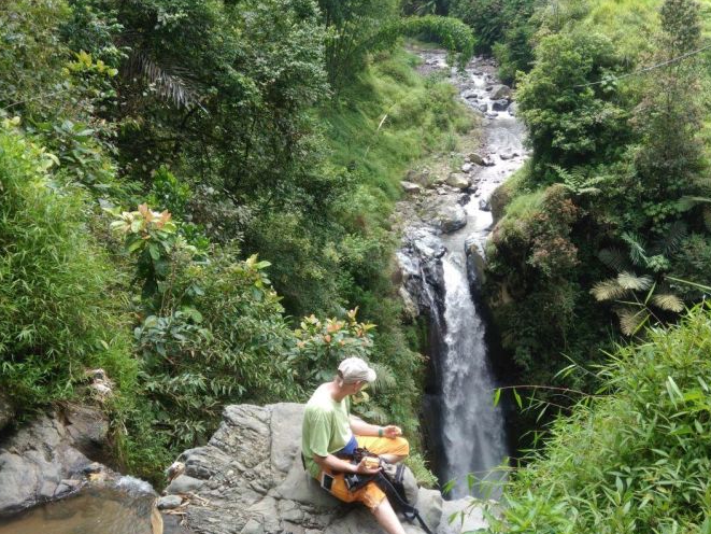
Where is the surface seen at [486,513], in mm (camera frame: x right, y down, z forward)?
(566, 1059, 2414)

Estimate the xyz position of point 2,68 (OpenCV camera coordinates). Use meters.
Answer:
(-3.17, -1.79, 4.95)

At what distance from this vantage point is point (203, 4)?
7.47 m

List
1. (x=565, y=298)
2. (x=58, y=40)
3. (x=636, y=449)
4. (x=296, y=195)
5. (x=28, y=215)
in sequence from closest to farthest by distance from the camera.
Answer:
1. (x=636, y=449)
2. (x=28, y=215)
3. (x=58, y=40)
4. (x=296, y=195)
5. (x=565, y=298)

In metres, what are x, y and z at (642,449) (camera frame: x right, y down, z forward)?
(1.42, 0.90, 2.77)

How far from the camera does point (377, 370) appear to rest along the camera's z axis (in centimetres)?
973

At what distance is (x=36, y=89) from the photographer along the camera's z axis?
5164 millimetres

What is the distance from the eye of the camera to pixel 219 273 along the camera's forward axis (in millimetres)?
5327

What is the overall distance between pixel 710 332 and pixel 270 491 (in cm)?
287

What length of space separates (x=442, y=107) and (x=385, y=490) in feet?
67.6

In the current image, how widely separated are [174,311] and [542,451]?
10.3 ft

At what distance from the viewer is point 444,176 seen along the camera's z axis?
18662mm

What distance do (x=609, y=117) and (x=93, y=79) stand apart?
33.9 feet

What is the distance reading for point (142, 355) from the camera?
4515 mm

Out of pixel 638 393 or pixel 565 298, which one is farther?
pixel 565 298

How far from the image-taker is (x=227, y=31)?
25.8 feet

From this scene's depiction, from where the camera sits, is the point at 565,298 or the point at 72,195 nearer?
the point at 72,195

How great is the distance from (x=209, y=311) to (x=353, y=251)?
641 cm

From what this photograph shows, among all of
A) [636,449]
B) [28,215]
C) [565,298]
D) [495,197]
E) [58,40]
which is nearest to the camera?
[636,449]

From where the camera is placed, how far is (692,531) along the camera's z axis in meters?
2.36

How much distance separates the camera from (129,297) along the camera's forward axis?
15.3ft

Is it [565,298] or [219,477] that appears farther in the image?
[565,298]

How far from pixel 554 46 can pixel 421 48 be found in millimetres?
18822
